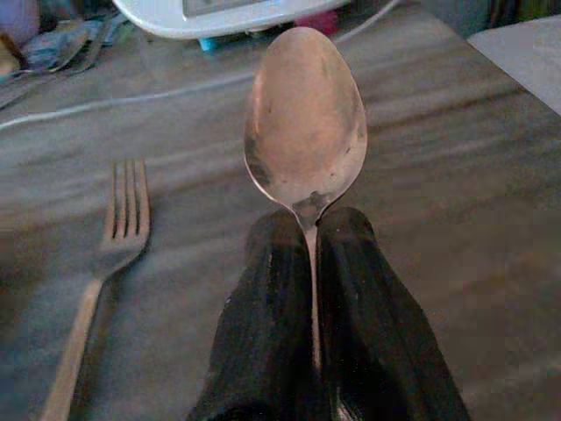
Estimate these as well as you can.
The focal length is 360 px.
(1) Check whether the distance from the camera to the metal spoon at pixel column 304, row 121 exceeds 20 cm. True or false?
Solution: False
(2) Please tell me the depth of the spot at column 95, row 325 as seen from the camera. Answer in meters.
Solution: ~0.127 m
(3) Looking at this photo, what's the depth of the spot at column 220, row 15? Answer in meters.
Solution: ~0.278 m
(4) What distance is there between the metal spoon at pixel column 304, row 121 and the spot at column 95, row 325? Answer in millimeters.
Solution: ~104 mm
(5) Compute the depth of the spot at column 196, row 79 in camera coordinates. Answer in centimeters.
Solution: ~26.3 cm
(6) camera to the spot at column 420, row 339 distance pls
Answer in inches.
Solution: ~2.4 in
